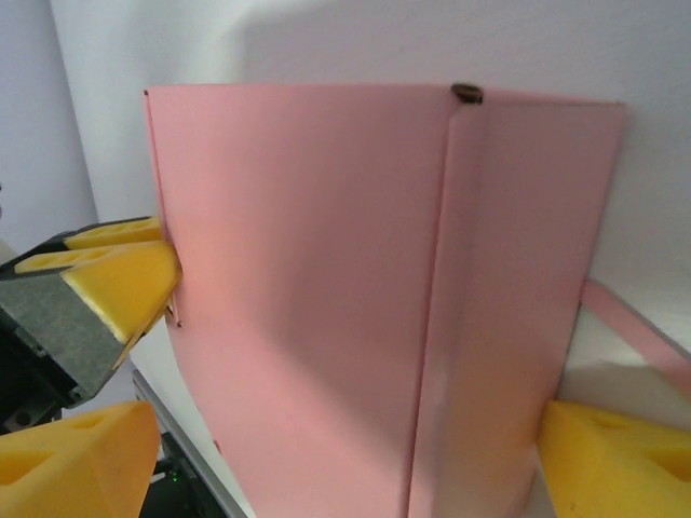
Where in the image do you see a loose pink strip, and how far from the camera (in millimeters)? Answer in JSON.
Answer: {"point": [637, 329], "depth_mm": 77}
